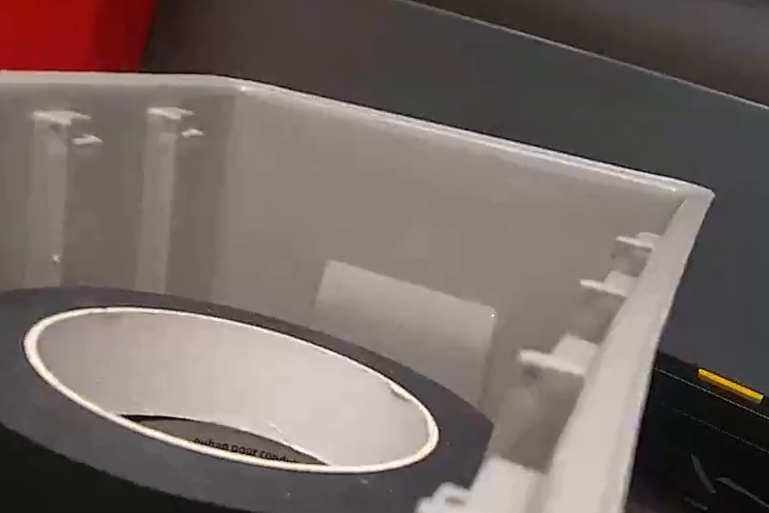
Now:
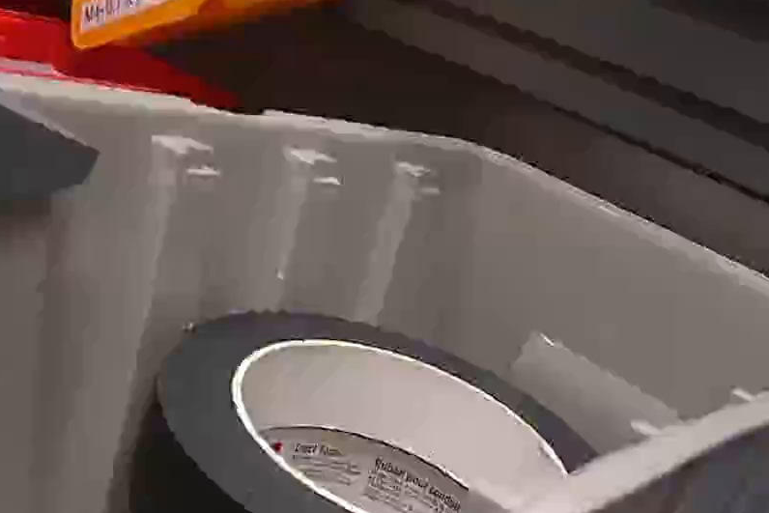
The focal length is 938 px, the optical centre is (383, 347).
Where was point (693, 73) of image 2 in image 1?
out of view
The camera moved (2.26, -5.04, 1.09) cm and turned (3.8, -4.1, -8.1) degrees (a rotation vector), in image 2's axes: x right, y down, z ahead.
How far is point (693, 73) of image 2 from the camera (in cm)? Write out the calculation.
Same point in image 1: out of view, so can't triangulate
Depth ~ 29.5 cm
